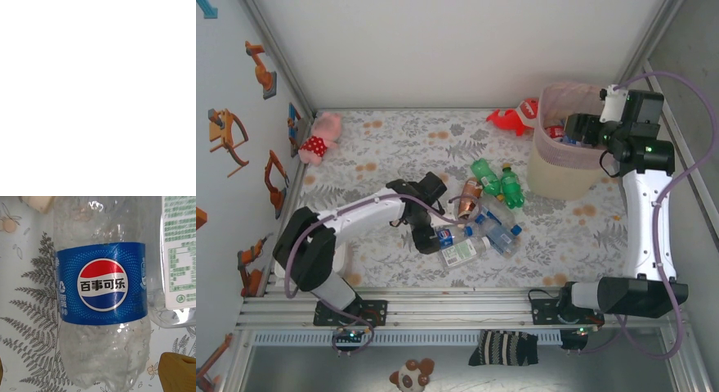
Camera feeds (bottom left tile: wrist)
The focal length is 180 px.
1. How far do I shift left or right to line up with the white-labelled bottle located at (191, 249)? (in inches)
Right by 2.5 in.
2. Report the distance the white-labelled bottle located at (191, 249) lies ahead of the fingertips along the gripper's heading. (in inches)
1.4 in.
